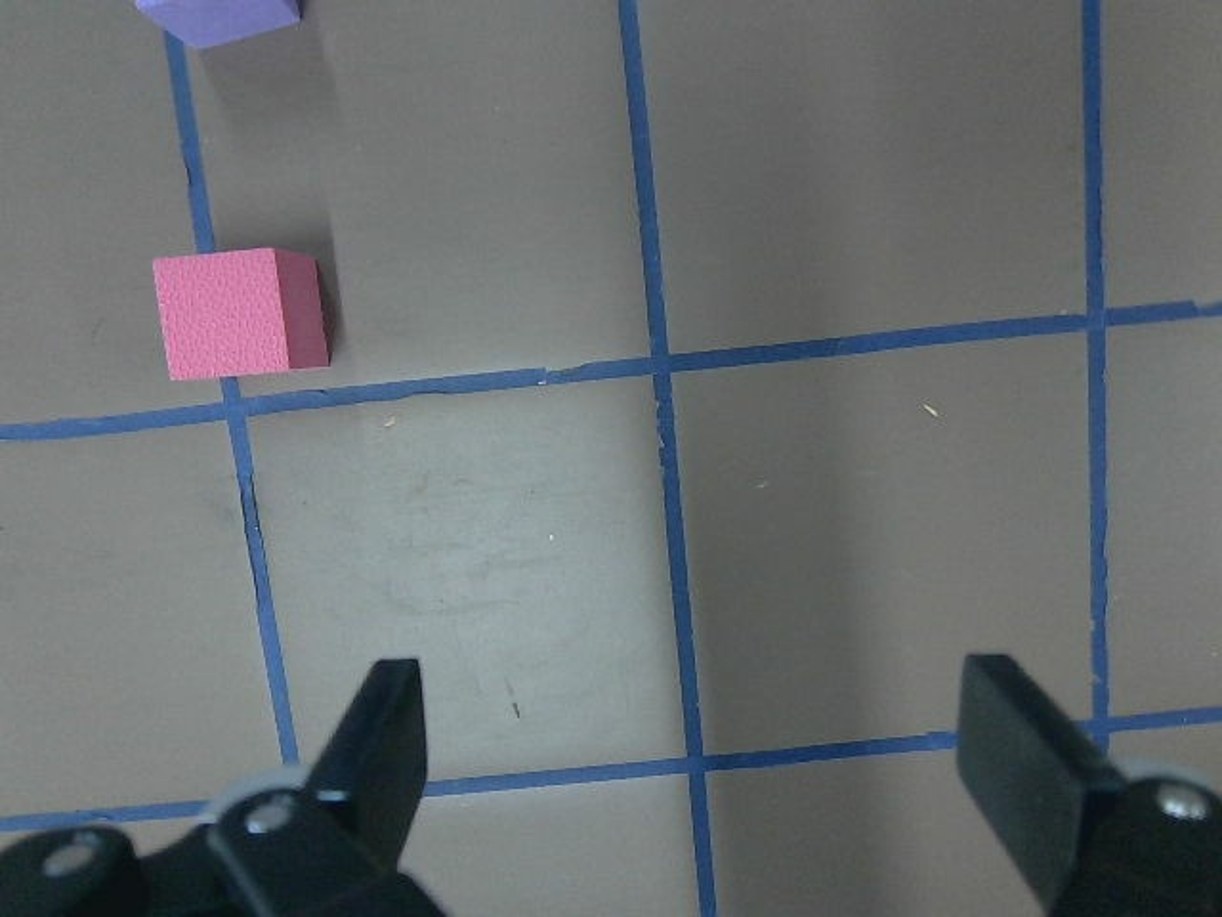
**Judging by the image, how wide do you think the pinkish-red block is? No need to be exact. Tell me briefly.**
8 cm or so.

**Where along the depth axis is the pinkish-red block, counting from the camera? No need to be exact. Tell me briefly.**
That's 43 cm.

